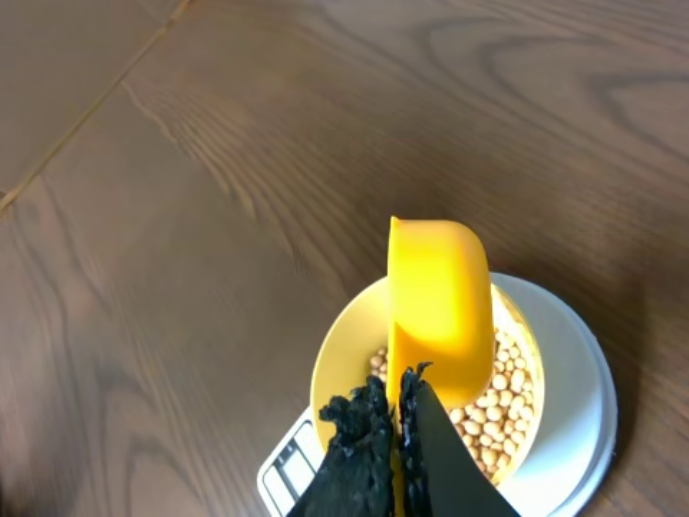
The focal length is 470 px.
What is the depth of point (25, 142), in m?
0.731
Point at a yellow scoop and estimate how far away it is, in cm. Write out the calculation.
Location: (439, 332)
Endpoints: (391, 312), (490, 313)
Apparent size = √((490 - 391)² + (313 - 312)²) = 99 px
Actual size ≈ 2.9 cm
Depth = focal length · actual size / apparent size = 470 · 2.9 / 99 = 13.8 cm
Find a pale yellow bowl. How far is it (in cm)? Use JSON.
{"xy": [358, 335], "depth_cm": 26.5}
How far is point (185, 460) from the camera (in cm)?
37.0
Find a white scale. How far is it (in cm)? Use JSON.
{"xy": [551, 486], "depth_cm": 21.8}
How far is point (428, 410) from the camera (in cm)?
7.9
